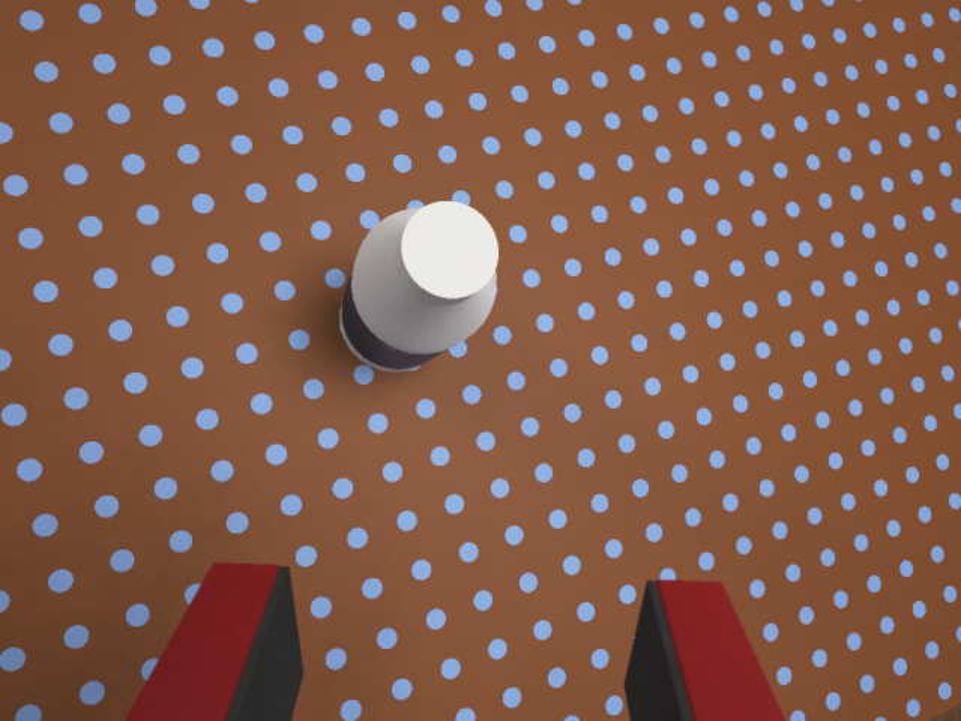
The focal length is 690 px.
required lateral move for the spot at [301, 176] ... Left
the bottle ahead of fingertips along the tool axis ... 4.6in
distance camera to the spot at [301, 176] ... 12.9in
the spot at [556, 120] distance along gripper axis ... 12.2in
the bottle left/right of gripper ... Left
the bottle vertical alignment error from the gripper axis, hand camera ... Up: 0.2in
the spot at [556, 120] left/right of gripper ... Right
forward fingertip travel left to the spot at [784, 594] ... 7.6in
